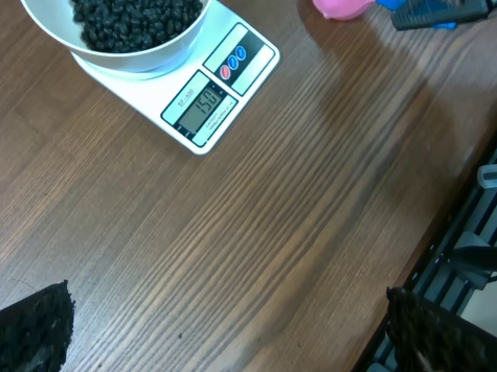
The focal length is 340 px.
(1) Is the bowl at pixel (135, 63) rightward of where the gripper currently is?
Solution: No.
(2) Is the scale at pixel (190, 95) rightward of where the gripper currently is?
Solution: No.
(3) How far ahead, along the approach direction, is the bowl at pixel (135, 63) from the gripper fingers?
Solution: 239 millimetres.
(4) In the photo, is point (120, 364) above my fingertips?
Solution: No.
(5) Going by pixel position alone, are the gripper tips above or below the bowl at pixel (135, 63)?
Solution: Below.
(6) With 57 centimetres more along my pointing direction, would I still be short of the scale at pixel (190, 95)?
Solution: No.
